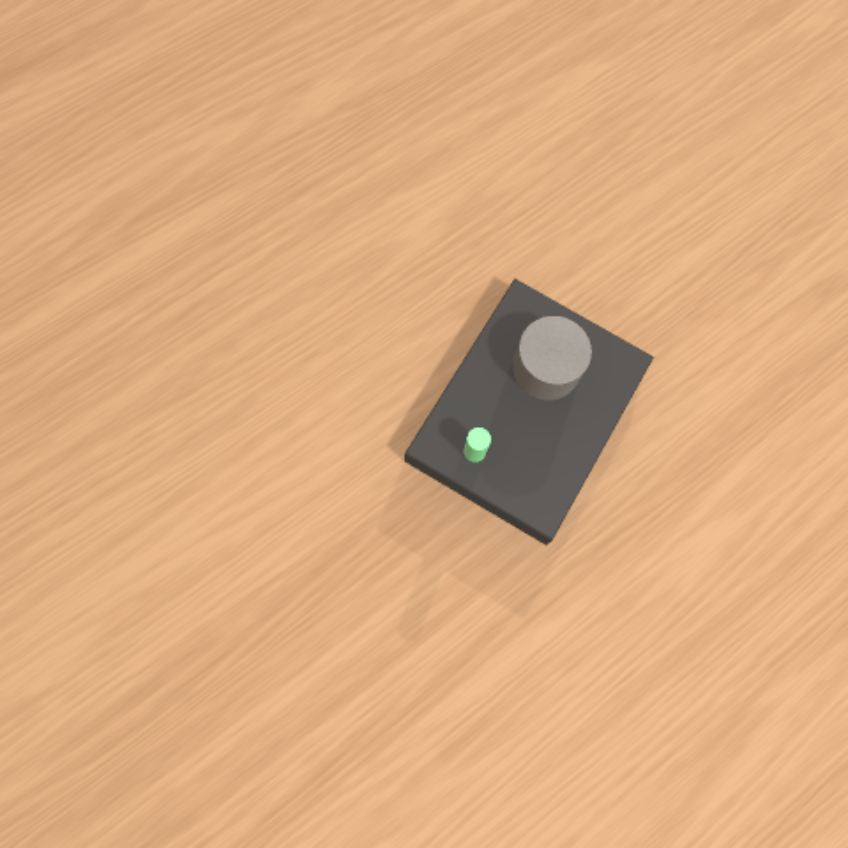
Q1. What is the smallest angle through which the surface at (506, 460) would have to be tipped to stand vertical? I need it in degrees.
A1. 90

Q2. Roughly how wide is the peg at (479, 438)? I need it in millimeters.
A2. 7

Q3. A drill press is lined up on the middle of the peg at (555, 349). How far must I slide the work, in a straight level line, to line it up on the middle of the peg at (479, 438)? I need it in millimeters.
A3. 35

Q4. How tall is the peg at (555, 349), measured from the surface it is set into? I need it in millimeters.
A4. 16

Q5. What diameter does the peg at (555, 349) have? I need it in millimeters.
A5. 21

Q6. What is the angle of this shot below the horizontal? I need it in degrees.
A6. 74

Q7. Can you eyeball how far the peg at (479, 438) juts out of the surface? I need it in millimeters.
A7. 15

